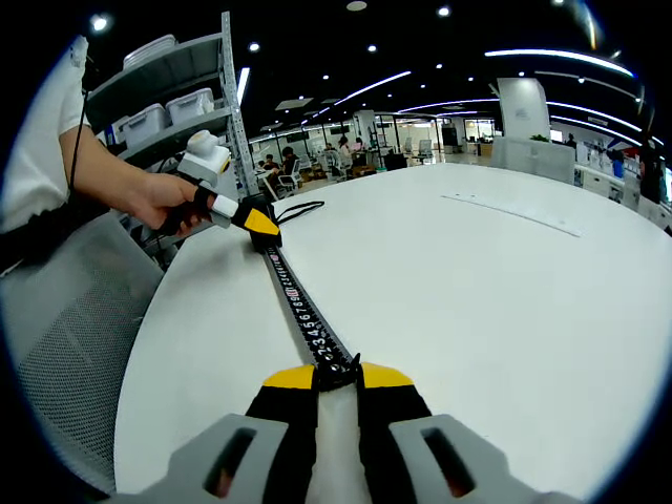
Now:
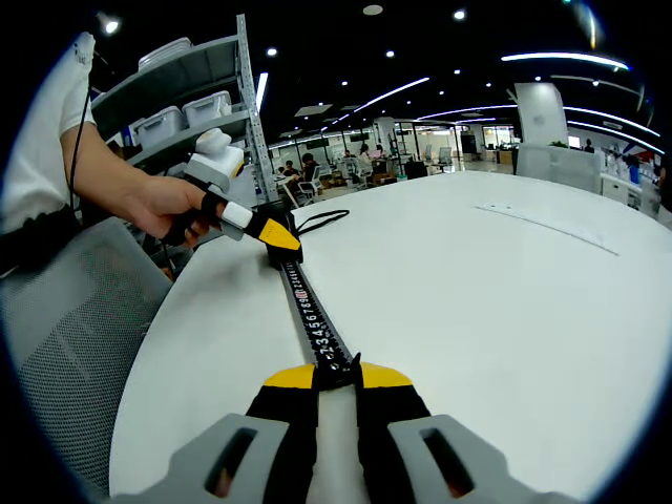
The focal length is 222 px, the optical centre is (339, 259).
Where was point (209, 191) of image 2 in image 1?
[200, 186]
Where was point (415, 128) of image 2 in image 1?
[395, 121]
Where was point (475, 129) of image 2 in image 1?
[456, 122]
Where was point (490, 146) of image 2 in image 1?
[472, 139]
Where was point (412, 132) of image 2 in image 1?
[392, 125]
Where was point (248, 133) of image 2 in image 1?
[229, 129]
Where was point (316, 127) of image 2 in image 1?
[296, 121]
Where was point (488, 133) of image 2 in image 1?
[470, 126]
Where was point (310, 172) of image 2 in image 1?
[290, 166]
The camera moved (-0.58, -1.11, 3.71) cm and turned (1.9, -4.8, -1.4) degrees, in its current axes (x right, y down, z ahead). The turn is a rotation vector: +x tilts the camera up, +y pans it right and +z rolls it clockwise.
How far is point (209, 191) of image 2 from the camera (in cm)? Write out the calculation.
In image 1: (200, 186)
Lens distortion: too large to triangulate
Depth: about 22.1 cm
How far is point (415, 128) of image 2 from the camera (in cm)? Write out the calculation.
In image 1: (395, 121)
Lens distortion: too large to triangulate
Depth: about 531.4 cm
